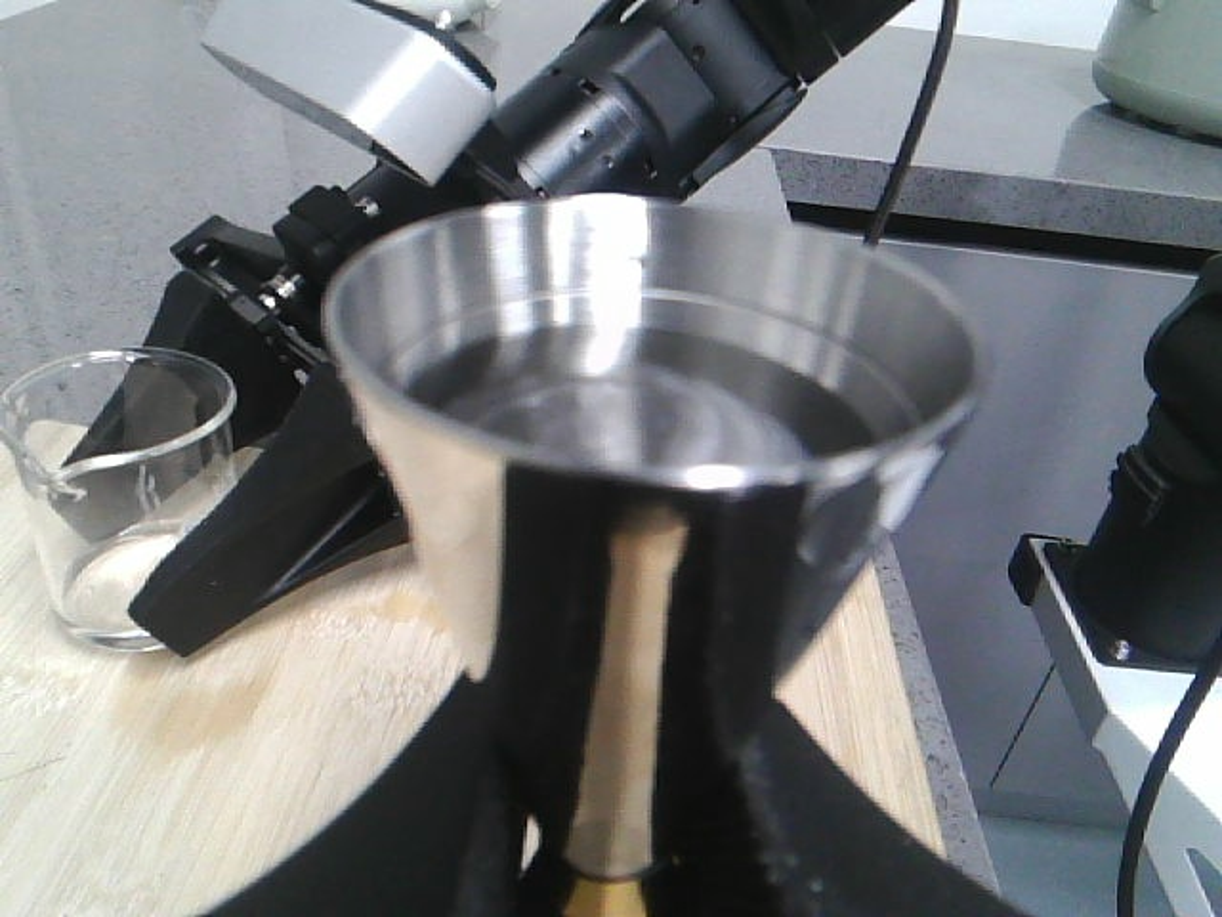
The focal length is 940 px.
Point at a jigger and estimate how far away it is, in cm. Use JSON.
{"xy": [652, 419], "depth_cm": 9.7}
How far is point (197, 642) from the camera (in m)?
0.228
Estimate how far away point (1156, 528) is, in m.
0.404
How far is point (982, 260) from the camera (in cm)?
76.1
